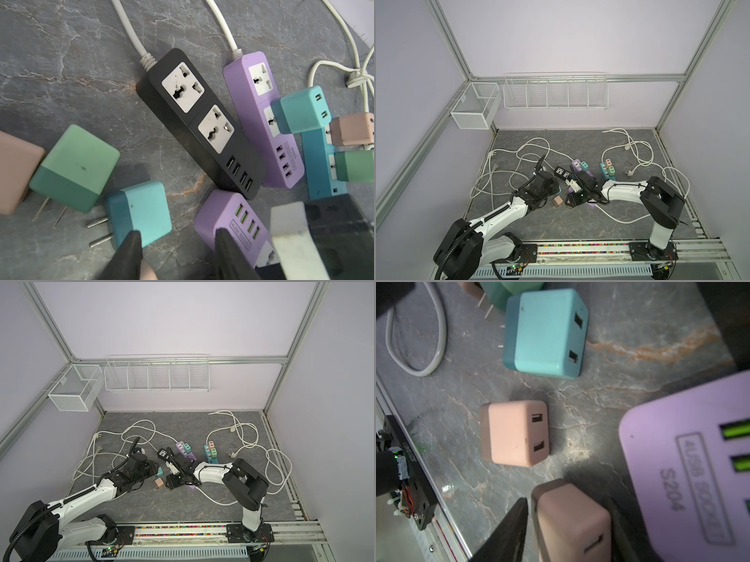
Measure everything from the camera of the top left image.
<question>gripper axis vs the loose teal plug at (137,212): inside 1 in? Write 1 for yes and 0 for no.</question>
<answer>0</answer>
<question>Tell me which way, left or right, the TCP should go for the purple strip at (232,218).</question>
<answer>right</answer>
<question>if the hand moves 1 in straight ahead, does it still fall short of the purple strip at (232,218)
Write 1 for yes and 0 for no.</question>
<answer>1</answer>
